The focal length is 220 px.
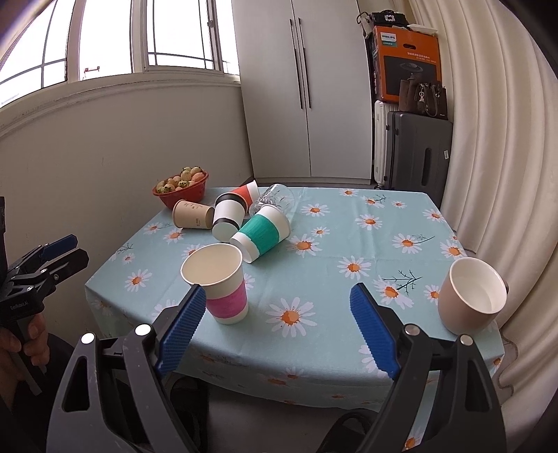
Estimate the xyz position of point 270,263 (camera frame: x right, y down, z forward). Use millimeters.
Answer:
(-11, 54, 360)

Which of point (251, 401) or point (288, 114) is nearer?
point (251, 401)

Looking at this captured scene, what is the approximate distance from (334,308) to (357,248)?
13.9 cm

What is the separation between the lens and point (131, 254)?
1.396ft

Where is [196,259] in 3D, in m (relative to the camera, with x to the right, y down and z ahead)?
(-0.100, 0.034, 0.252)

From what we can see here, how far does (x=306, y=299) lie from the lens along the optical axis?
289mm

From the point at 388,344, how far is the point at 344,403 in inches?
12.01

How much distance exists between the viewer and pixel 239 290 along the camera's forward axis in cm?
24.2

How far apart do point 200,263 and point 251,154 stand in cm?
165.5

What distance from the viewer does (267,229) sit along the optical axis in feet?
1.162

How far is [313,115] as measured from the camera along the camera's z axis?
1.433 meters

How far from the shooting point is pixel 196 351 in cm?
25.1

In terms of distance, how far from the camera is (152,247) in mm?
440

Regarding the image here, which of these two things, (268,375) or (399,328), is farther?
(268,375)

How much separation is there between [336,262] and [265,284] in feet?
0.395

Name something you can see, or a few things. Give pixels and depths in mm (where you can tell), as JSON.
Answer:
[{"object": "brown cup", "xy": [193, 214], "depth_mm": 451}, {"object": "pink-banded cup", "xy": [219, 283], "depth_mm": 214}, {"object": "clear glass", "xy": [274, 198]}, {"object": "black-banded cup", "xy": [228, 215], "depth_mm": 410}, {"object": "teal-banded cup", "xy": [262, 232], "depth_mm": 350}, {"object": "red cup", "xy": [246, 191], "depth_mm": 489}]

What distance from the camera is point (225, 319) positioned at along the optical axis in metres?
0.255
